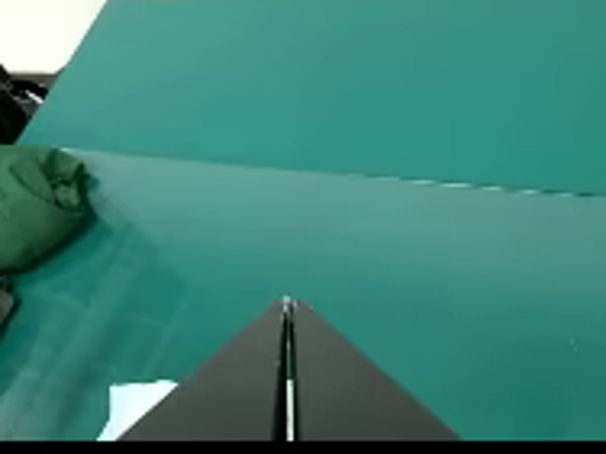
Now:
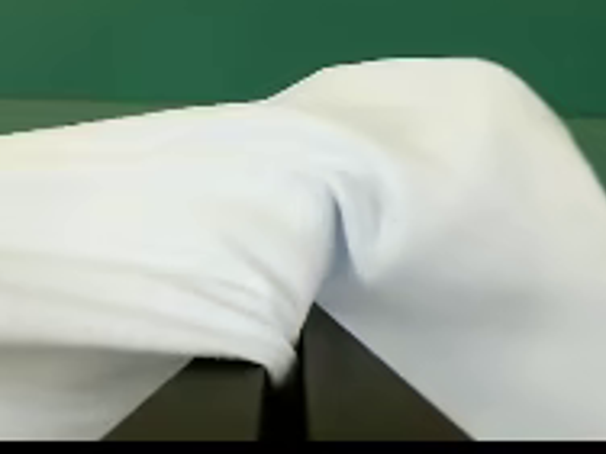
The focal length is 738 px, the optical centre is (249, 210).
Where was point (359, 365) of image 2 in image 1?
on the gripper
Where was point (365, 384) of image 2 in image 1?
on the gripper
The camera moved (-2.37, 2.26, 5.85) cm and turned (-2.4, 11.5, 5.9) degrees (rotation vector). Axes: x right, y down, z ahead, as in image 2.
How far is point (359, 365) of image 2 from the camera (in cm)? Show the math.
Match in image 1: it moves with the camera, so can't triangulate
Estimated depth: about 13.0 cm
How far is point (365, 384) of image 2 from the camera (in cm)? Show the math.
Match in image 1: it moves with the camera, so can't triangulate
Estimated depth: about 12.1 cm
